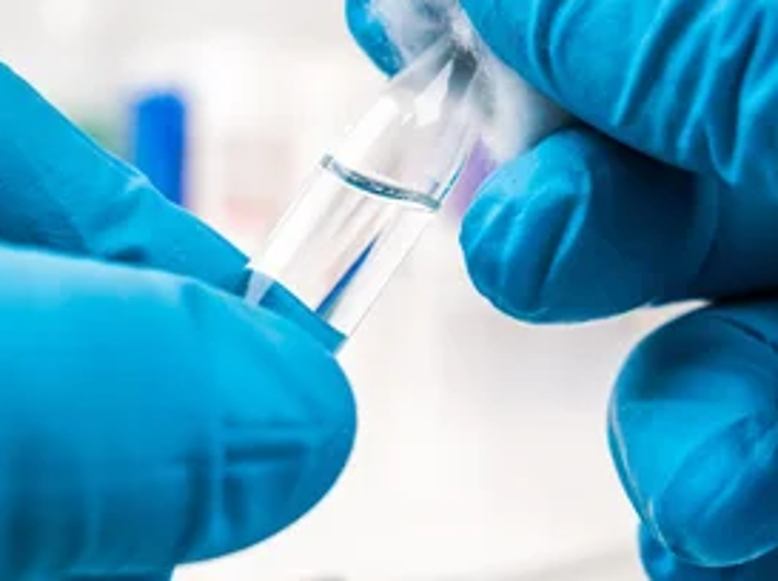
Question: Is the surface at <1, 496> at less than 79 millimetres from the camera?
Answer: no

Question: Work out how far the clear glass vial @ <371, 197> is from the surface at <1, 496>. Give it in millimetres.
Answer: approximately 52 millimetres

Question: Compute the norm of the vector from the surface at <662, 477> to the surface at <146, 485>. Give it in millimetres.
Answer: approximately 49 millimetres

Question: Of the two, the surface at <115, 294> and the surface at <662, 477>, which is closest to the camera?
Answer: the surface at <115, 294>

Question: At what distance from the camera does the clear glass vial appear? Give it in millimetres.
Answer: approximately 157 millimetres

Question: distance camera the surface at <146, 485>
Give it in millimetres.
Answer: approximately 129 millimetres

